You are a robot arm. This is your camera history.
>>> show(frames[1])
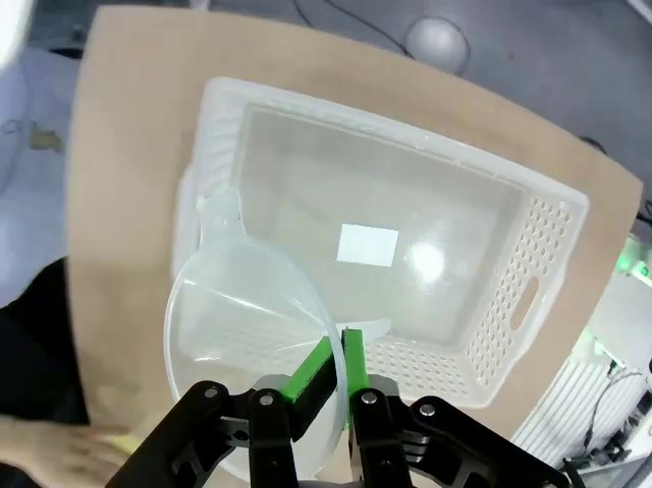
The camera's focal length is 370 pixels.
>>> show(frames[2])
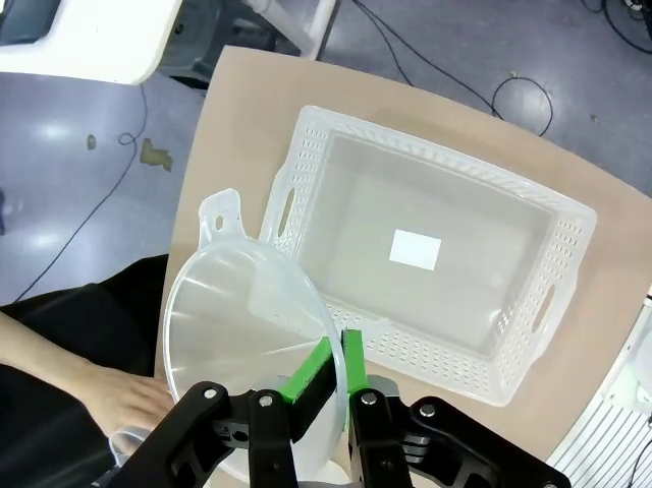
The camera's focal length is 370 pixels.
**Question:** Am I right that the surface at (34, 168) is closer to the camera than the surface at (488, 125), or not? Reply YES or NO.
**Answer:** NO

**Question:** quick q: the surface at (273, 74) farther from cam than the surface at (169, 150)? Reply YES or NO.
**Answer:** NO

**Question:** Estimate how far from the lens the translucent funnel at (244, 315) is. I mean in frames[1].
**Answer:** I'd say 19.5 cm.

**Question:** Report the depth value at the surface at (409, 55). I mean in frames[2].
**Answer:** Somewhere near 111.5 cm.

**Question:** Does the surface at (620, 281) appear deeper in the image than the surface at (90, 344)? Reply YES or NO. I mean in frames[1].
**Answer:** YES

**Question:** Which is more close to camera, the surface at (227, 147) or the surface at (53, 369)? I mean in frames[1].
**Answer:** The surface at (227, 147) is nearer.

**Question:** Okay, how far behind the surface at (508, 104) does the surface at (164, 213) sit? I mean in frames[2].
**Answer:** Something like 42.9 cm.

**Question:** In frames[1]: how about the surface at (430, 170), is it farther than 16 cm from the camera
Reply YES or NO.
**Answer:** YES

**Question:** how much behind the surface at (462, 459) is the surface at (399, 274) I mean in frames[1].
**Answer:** The surface at (399, 274) is 25.1 cm farther back.

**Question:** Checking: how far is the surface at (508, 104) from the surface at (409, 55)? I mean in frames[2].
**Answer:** roughly 37.4 cm

